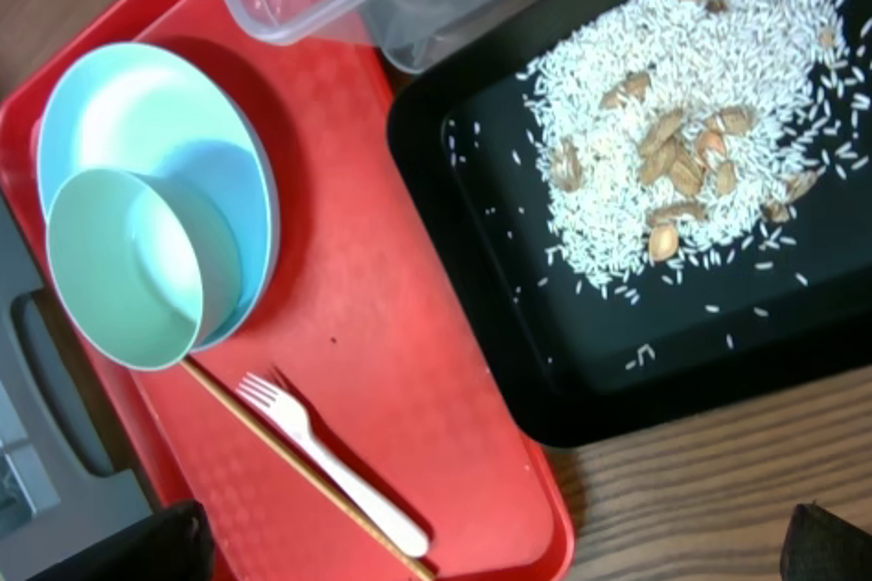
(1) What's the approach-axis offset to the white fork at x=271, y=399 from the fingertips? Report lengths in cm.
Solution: 25.3 centimetres.
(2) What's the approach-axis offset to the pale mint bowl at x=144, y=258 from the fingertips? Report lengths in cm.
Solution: 29.6 centimetres.
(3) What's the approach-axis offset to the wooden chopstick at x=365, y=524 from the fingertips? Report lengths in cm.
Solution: 21.8 centimetres.
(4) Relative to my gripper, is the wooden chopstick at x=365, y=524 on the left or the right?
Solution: Left.
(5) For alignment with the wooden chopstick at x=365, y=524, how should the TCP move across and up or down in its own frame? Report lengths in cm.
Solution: 8.6 centimetres left / 21.1 centimetres down.
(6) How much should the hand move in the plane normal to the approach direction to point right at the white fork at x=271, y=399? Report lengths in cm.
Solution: 14.7 centimetres left / 13.9 centimetres down.
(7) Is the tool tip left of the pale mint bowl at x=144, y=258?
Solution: No.
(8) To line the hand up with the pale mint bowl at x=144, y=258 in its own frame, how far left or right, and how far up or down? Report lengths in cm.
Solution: 23.3 centimetres left / 5.8 centimetres down.
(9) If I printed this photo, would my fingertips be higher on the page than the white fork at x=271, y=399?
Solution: No.
